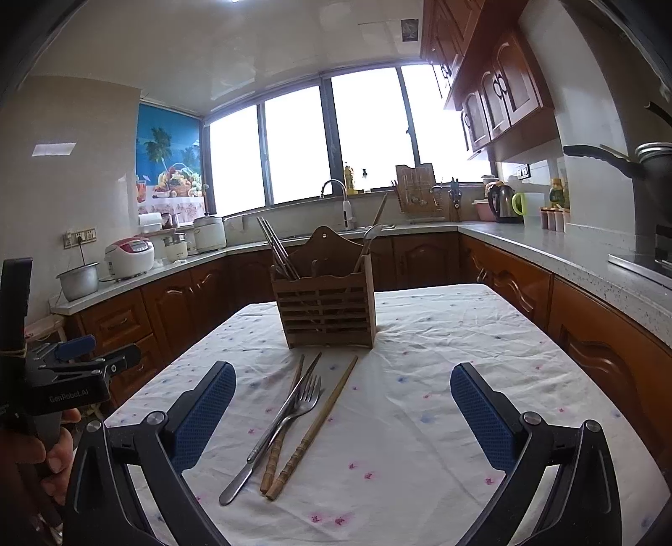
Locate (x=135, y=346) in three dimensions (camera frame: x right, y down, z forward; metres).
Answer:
(-0.172, 0.049, 0.162)

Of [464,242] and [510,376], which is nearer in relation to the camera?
[510,376]

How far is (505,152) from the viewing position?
1258 mm

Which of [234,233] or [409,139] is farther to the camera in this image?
[234,233]

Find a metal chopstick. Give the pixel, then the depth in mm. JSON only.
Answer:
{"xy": [309, 372], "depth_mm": 334}

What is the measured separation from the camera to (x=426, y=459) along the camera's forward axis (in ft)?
0.57

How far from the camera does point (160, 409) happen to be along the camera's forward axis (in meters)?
0.26

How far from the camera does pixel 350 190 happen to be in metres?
1.83

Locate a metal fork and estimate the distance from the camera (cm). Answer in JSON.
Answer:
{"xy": [297, 411], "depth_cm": 25.9}

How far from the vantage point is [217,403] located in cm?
8.7

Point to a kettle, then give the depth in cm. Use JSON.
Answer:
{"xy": [502, 204], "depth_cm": 121.9}

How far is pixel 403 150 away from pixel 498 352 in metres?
1.96

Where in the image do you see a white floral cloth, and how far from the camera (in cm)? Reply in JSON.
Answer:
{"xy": [441, 357], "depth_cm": 32.2}

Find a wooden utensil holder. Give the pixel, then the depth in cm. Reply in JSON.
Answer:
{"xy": [330, 309], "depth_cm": 38.1}

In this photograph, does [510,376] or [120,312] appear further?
[120,312]

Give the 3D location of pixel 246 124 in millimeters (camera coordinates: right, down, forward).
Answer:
(-915, -1582, 2018)

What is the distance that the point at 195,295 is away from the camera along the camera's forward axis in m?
1.31

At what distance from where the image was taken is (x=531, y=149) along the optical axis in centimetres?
105.2

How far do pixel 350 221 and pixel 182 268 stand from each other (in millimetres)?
1140

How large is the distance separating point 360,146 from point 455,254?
1.24 meters

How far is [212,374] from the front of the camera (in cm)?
9.1

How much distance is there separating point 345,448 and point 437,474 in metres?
0.09
